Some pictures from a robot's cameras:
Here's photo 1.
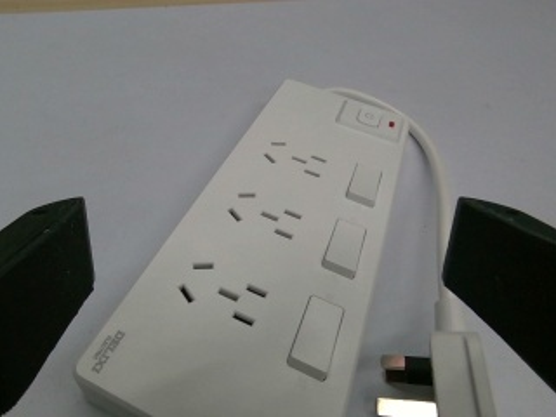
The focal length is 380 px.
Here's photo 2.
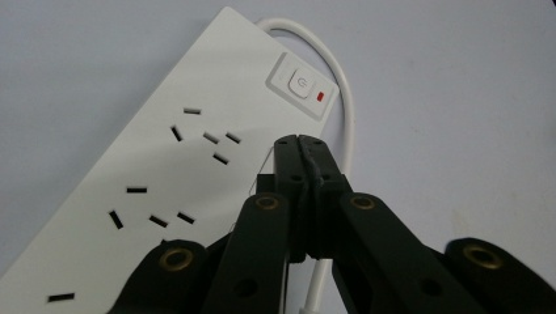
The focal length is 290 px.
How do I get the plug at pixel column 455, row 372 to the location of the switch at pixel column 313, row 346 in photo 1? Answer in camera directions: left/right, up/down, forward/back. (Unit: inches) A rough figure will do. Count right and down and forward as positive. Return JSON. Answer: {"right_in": -2, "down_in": 0, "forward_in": 0}
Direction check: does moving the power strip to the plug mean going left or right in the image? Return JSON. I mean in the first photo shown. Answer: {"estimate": "right"}
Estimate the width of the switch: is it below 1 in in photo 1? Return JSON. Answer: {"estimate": true}
